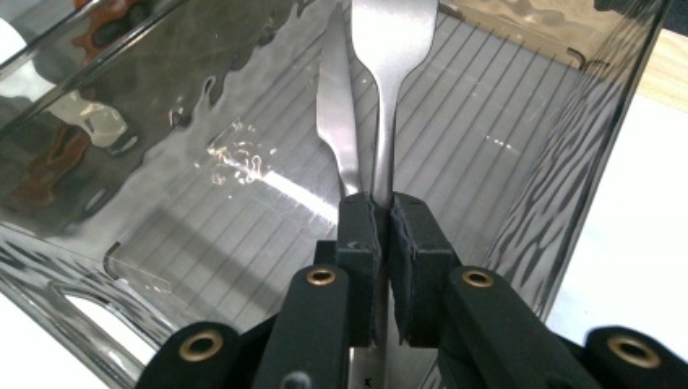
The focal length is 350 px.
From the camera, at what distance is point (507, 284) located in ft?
0.220

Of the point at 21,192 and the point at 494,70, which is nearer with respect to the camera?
the point at 21,192

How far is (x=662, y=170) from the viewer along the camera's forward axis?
0.181m

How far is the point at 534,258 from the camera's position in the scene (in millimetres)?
108

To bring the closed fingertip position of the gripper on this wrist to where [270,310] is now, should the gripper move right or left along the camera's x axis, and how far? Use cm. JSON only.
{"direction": "left", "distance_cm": 4.1}

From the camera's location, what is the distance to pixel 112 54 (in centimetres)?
12.8

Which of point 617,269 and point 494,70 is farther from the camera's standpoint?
point 494,70

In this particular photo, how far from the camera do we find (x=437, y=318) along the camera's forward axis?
0.242 ft

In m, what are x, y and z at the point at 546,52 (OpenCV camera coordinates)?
(0.125, -0.088, 0.217)

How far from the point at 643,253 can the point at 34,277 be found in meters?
0.237

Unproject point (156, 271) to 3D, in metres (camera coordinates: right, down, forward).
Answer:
(-0.087, 0.036, 0.164)

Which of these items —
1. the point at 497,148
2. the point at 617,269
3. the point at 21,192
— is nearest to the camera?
the point at 21,192

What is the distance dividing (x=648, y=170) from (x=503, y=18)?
120 millimetres

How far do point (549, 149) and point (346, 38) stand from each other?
0.133m

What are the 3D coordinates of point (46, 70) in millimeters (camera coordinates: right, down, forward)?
(-104, -44, 123)

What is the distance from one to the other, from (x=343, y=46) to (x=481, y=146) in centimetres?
10.2

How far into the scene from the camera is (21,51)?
11.6 cm

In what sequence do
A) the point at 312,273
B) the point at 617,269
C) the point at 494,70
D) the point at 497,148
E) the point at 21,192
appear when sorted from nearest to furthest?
1. the point at 312,273
2. the point at 21,192
3. the point at 617,269
4. the point at 497,148
5. the point at 494,70

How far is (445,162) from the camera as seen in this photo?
0.609 ft

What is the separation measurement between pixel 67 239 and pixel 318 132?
0.133 m

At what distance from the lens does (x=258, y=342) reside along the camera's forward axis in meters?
0.061

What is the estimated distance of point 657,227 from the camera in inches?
6.64

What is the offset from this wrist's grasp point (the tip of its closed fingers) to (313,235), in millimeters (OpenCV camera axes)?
(-23, 13, 57)

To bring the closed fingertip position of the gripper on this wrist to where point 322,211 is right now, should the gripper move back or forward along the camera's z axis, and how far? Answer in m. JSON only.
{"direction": "forward", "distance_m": 0.062}

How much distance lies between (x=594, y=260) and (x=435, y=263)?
134 mm

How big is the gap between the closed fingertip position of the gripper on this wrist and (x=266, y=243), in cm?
7.4

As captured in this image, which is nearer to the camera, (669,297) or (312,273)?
(312,273)
